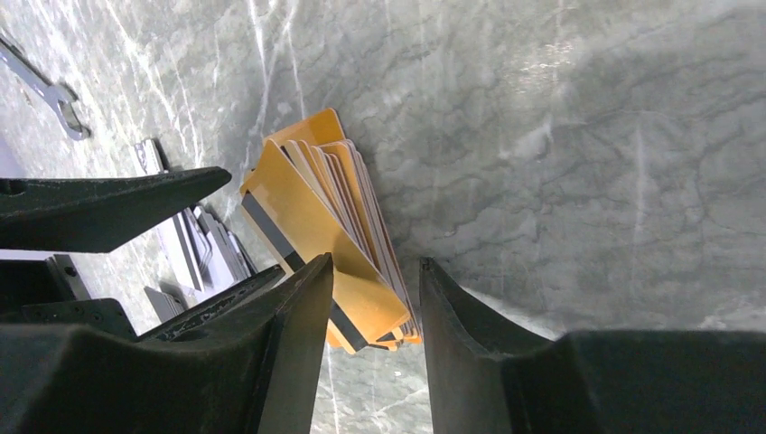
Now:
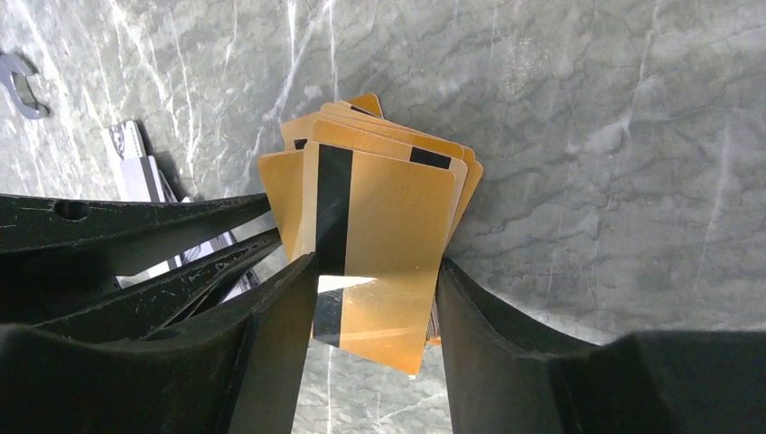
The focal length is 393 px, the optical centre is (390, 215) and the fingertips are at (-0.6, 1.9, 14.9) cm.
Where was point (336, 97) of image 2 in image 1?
[303, 112]
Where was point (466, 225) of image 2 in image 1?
[423, 229]
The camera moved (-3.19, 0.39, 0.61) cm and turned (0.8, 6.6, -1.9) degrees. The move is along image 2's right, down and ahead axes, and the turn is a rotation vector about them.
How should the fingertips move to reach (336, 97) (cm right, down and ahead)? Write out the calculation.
Match in image 1: (303, 112)
Lens distortion: small
Corrected for the turn = (303, 112) rotated by (-0.8, -6.6, 1.9) degrees = (258, 111)
Shift in x = 258 - 336 = -78 px
Pixels from centre = 258 - 390 = -132 px
Depth = (focal length * move right - pixels from centre * move ahead) / shift = (393 * (-3.19) - (-132) * 0.61) / (-78) = (-1253.67 - (-80.52)) / (-78) = -1173.15 / (-78) = 15.0 cm
Right of the camera = (x - centre x) * depth / focal length = (336 - 390) * 15.0 / 393 = -2.1 cm
Down from the camera = (y - centre y) * depth / focal length = (97 - 215) * 15.0 / 393 = -4.5 cm
Offset = (right, down, depth) - fingertips = (-2.1, -4.5, 15.0) - (-0.6, 1.9, 14.9) = (-1.5, -6.4, 0.1) cm
If I closed now, would that point be between the fingertips? no
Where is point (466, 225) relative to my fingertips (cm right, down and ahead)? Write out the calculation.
Match in image 1: (423, 229)
Lens distortion: small
Corrected for the turn = (423, 229) rotated by (-0.8, -6.6, 1.9) degrees = (377, 235)
Shift in x = 377 - 466 = -89 px
Pixels from centre = 377 - 390 = -13 px
Depth = (focal length * move right - pixels from centre * move ahead) / shift = (393 * (-3.19) - (-13) * 0.61) / (-89) = (-1253.67 - (-7.93)) / (-89) = -1245.74 / (-89) = 14.0 cm
Right of the camera = (x - centre x) * depth / focal length = (466 - 390) * 14.0 / 393 = 2.7 cm
Down from the camera = (y - centre y) * depth / focal length = (225 - 215) * 14.0 / 393 = 0.4 cm
Offset = (right, down, depth) - fingertips = (2.7, 0.4, 14.0) - (-0.6, 1.9, 14.9) = (3.3, -1.5, -0.9) cm
If I closed now, would that point be between the fingertips? maybe
